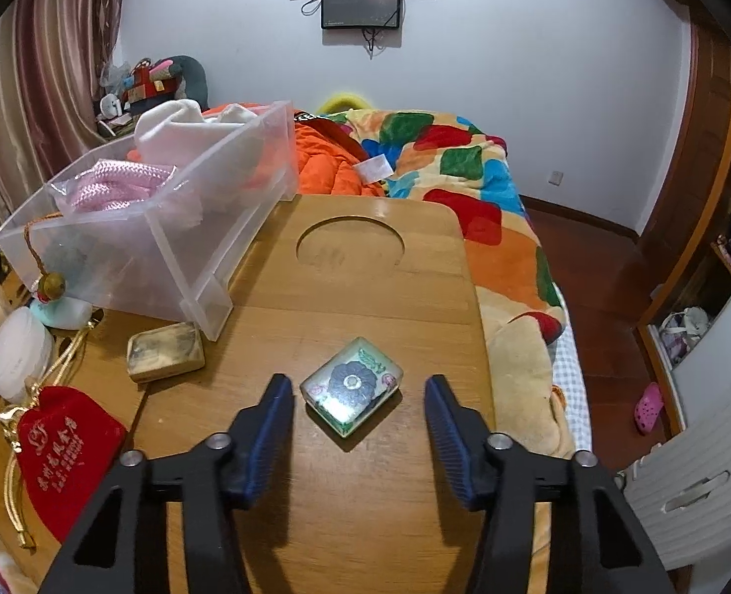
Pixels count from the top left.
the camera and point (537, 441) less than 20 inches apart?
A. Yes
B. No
A.
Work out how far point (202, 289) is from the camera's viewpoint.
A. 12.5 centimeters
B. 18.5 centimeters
A.
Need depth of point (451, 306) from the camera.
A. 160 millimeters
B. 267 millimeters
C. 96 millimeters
A.
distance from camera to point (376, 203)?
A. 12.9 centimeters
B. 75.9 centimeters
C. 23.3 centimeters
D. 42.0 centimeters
C.
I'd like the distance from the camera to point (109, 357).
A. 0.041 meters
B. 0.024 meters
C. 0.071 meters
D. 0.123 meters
D.
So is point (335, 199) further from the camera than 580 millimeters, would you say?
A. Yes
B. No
B.
